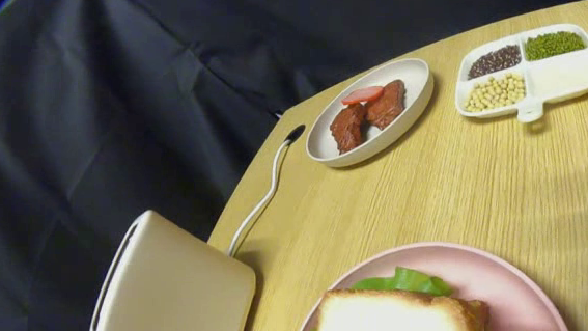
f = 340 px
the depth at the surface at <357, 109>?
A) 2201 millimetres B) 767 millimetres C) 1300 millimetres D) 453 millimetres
D
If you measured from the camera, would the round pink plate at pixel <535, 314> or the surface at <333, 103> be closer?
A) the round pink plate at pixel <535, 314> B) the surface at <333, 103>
A
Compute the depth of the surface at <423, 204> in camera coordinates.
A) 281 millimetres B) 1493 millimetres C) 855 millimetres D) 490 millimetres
A
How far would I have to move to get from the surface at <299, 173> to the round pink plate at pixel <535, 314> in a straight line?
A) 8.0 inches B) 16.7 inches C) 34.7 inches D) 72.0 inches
B
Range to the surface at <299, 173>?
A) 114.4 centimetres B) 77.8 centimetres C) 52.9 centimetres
C
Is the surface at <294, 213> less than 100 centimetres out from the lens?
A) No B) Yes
B
